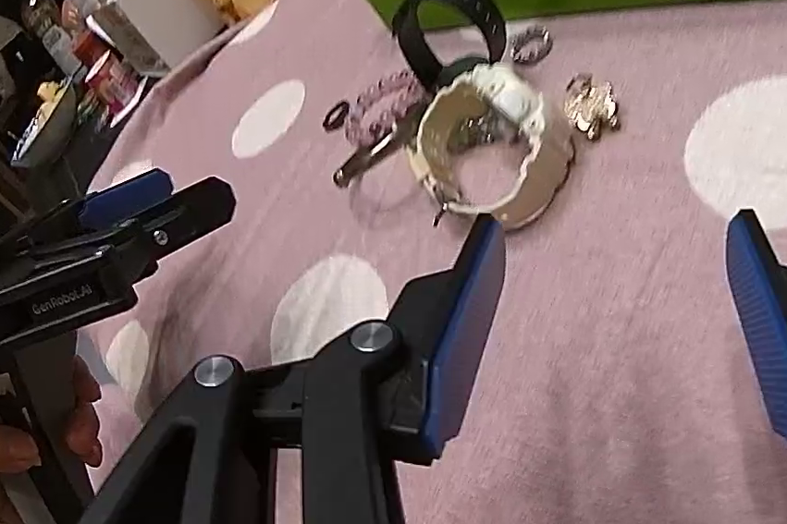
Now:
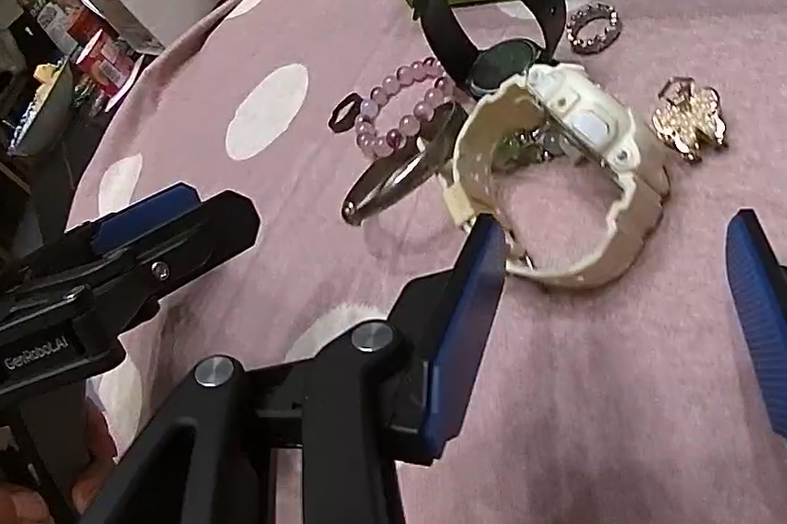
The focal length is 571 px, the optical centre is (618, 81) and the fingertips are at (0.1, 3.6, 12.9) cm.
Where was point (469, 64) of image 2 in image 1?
[435, 75]
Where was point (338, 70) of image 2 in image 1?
[330, 84]
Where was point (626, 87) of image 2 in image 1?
[550, 87]
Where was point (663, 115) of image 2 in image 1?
[569, 103]
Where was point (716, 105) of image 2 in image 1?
[610, 94]
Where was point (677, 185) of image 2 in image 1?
[580, 154]
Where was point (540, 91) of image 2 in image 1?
[479, 82]
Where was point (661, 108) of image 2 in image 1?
[568, 98]
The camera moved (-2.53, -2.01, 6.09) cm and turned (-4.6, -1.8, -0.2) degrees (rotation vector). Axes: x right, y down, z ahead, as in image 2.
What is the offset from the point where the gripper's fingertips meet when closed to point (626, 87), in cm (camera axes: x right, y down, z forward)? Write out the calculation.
Match in image 1: (550, 87)
Lens distortion: small
Corrected for the turn = (550, 87) rotated by (4.6, 1.8, 0.2) degrees = (568, 41)
Shift in x = 568 - 626 = -58 px
Pixels from centre = 568 - 618 = -50 px
Depth = (focal length · move right - pixels from centre · move ahead) / shift = (571 · (-2.53) - (-50) · 6.09) / (-58) = (-1444.63 - (-304.5)) / (-58) = -1140.13 / (-58) = 19.7 cm
Right of the camera = (x - centre x) · depth / focal length = (626 - 618) · 19.7 / 571 = 0.3 cm
Down from the camera = (y - centre y) · depth / focal length = (87 - 81) · 19.7 / 571 = 0.2 cm
From the fingertips = (right, down, depth) - fingertips = (0.3, 0.2, 19.7) - (0.1, 3.6, 12.9) = (0.2, -3.4, 6.8) cm
Would the fingertips close on that exact spot? no
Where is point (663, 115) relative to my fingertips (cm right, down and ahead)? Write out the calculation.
Match in image 1: (569, 103)
Lens distortion: small
Corrected for the turn = (569, 103) rotated by (4.6, 1.8, 0.2) degrees = (587, 57)
Shift in x = 587 - 663 = -76 px
Pixels from centre = 587 - 618 = -31 px
Depth = (focal length · move right - pixels from centre · move ahead) / shift = (571 · (-2.53) - (-31) · 6.09) / (-76) = (-1444.63 - (-188.79)) / (-76) = -1255.84 / (-76) = 16.5 cm
Right of the camera = (x - centre x) · depth / focal length = (663 - 618) · 16.5 / 571 = 1.3 cm
Down from the camera = (y - centre y) · depth / focal length = (115 - 81) · 16.5 / 571 = 1.0 cm
From the fingertips = (right, down, depth) - fingertips = (1.3, 1.0, 16.5) - (0.1, 3.6, 12.9) = (1.2, -2.6, 3.6) cm
Would the fingertips close on that exact spot? no
